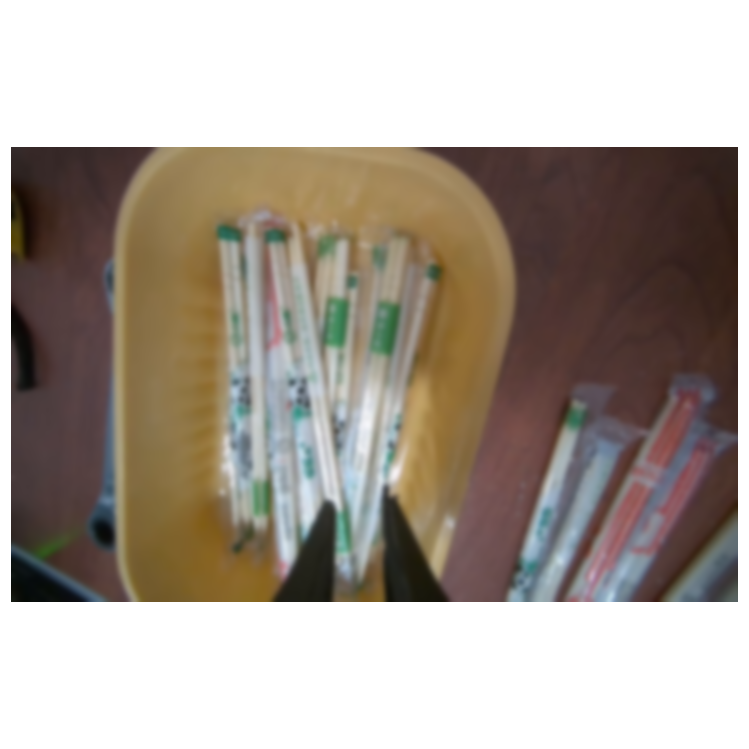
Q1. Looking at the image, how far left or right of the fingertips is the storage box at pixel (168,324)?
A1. Just about 4.4 inches to the left.

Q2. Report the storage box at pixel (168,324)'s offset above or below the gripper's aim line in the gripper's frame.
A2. A correction of 1.8 inches up.

